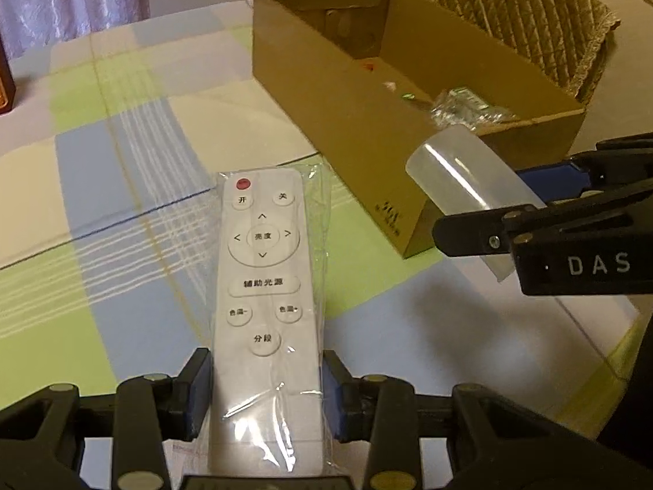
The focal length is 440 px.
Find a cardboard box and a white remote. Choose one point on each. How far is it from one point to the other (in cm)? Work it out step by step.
Cardboard box: pixel (316, 34), depth ≈ 35.7 cm
White remote: pixel (264, 427), depth ≈ 13.6 cm
Gap in the image plane ≈ 26.1 cm
Depth gap = 35.7 − 13.6 = 22.1 cm
Straight-line distance = √(gap in the image plane² + depth gap²) = √(26.1² + 22.1²) = 34.2 cm
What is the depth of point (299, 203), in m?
0.190
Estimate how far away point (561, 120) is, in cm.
30.7
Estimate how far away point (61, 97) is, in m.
0.505
